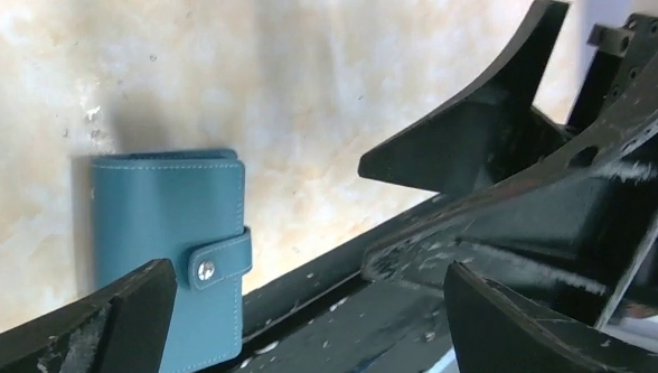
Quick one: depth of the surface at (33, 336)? The surface at (33, 336) sits about 3.2 in away.
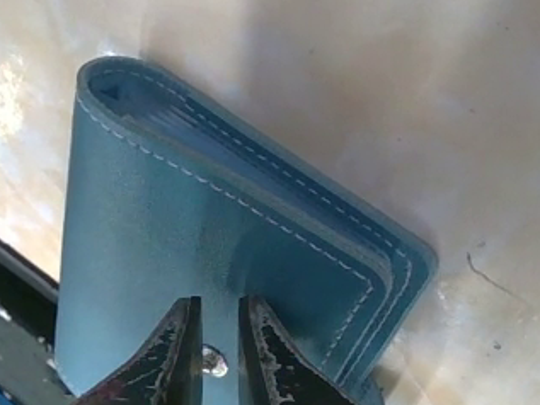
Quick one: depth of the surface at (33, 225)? The surface at (33, 225) sits about 8.6 in away.
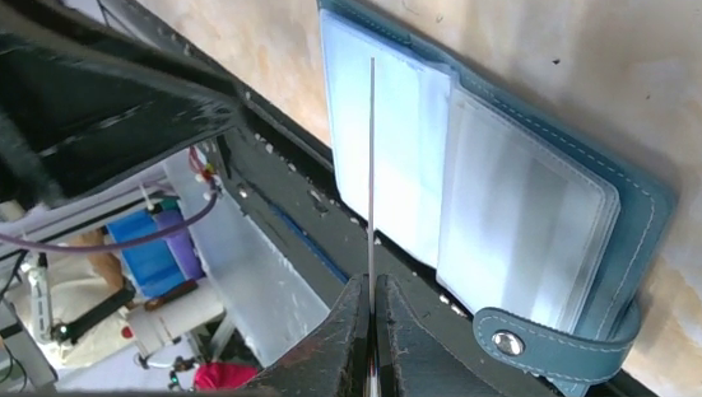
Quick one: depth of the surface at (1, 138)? The surface at (1, 138) sits about 8.3 in away.
